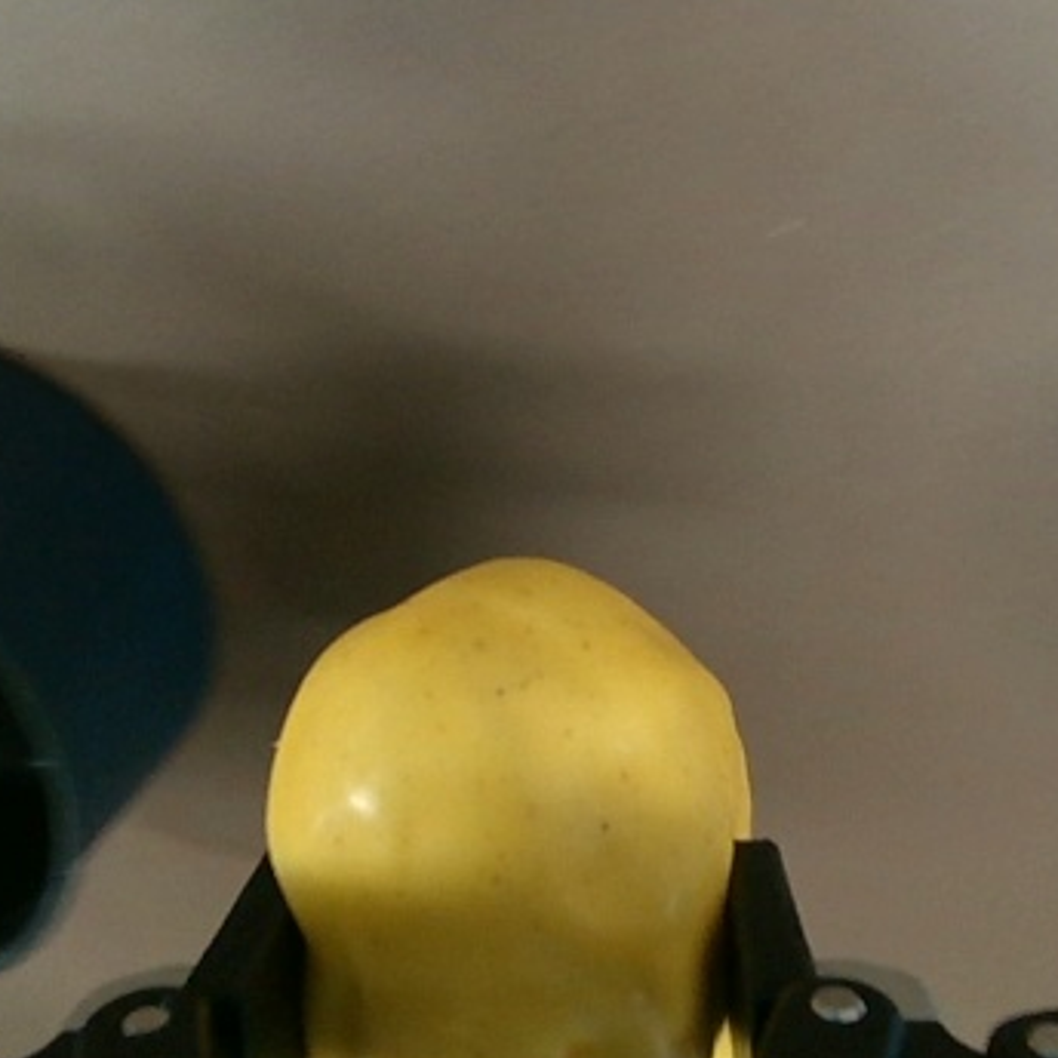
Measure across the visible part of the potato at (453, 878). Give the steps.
True size ≈ 5.2 cm
Edge pixels: (278, 878), (727, 878)
Apparent size = 727 - 278 = 449 px
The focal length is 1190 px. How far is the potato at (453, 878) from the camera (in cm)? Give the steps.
Depth = focal length × true size / apparent size = 1190 × 5.2 / 449 = 13.8 cm
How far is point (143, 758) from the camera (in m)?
0.322
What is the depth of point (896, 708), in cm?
31.9
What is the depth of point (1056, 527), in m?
0.288
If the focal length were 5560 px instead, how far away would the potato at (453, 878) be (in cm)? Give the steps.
Depth = focal length × true size / apparent size = 5560 × 5.2 / 449 = 64.4 cm
